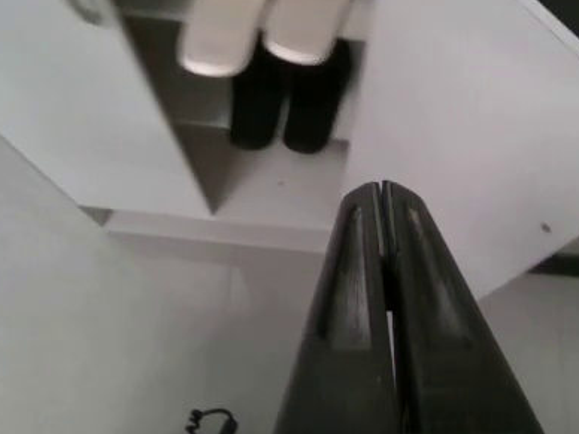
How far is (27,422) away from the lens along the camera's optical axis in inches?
43.02

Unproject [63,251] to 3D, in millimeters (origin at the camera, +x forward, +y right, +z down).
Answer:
(1189, -516, 79)

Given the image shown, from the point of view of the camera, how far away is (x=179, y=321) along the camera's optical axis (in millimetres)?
1116

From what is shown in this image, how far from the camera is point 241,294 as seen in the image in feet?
3.672

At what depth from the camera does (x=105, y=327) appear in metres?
1.127

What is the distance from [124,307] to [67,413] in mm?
244

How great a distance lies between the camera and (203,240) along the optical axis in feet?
3.796

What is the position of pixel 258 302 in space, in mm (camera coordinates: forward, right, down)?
(1111, -67, 190)

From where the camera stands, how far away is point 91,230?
1.201 m

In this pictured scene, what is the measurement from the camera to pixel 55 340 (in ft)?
3.707

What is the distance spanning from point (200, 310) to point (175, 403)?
0.657 ft

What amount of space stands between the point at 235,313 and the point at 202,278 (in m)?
0.111

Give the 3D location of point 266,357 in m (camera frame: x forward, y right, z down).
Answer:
(1.075, -0.049, 0.306)

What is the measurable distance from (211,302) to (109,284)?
9.18 inches

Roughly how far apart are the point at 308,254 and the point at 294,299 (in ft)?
0.345

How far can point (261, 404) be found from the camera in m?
1.049

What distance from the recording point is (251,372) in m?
1.071

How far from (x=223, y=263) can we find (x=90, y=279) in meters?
0.302
